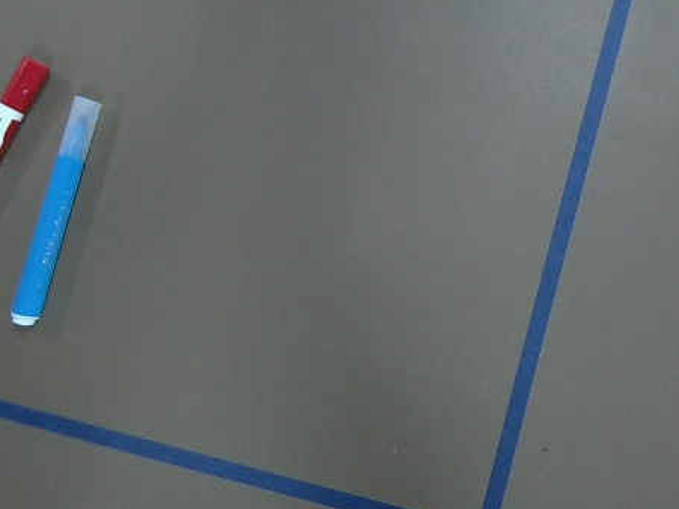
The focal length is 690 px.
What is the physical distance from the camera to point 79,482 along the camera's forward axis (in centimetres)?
41.2

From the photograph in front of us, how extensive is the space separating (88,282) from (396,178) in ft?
0.62

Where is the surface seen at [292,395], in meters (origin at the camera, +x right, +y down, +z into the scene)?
(-0.026, 0.080, 0.403)

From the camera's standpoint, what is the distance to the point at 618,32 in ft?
1.28

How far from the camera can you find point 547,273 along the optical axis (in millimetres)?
393

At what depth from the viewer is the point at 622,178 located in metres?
0.39

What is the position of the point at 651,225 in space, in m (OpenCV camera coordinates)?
(0.179, -0.017, 0.389)

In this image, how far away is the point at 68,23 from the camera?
41.5 cm

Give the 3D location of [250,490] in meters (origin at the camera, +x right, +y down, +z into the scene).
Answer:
(-0.050, 0.134, 0.405)

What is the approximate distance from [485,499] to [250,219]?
208 millimetres

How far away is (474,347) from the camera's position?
0.40m

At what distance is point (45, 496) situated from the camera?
414 mm

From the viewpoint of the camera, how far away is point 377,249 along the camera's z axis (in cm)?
40.0

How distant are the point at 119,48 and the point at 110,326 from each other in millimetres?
162

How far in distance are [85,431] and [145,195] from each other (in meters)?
0.14

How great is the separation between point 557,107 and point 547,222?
0.220 ft

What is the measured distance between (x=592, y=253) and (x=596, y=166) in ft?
0.17

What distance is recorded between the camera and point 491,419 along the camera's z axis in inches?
15.55
